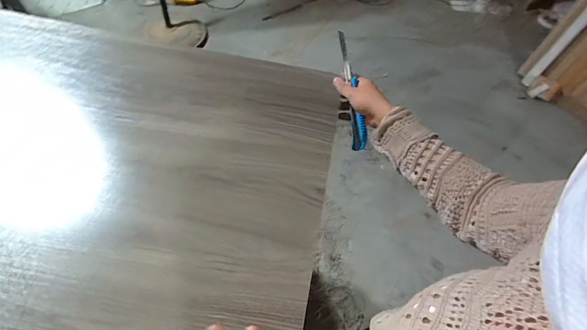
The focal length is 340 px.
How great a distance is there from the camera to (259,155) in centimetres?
53.9

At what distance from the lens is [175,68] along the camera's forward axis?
0.638 meters

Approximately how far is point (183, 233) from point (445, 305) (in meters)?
0.332

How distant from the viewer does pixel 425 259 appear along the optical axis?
4.870 ft

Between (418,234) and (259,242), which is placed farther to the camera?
(418,234)

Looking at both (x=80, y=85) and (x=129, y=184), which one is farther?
(x=80, y=85)

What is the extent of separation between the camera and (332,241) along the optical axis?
147.1 centimetres

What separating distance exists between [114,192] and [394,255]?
4.157 feet

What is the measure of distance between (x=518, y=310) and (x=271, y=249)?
297mm

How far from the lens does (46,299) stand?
16.21 inches

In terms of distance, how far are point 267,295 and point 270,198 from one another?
13.4cm

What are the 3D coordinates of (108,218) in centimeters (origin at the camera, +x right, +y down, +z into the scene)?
(-25.3, 7.3, 47.1)

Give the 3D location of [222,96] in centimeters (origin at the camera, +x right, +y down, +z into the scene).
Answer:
(-12.5, -12.2, 60.9)

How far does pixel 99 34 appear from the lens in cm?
67.2

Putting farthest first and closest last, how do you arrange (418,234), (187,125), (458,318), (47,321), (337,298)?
(418,234) > (337,298) > (187,125) > (47,321) > (458,318)

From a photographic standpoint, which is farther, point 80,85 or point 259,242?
point 80,85

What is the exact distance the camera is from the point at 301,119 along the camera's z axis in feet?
1.935

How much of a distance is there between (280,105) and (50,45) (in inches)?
18.07

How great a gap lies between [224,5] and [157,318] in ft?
8.533

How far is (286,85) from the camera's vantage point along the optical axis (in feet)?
2.050

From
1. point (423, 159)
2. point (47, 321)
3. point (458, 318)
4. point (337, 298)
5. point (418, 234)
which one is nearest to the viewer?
point (458, 318)

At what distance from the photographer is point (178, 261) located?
1.458 feet

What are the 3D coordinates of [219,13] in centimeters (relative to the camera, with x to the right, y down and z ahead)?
(-54.5, -112.6, 254.9)
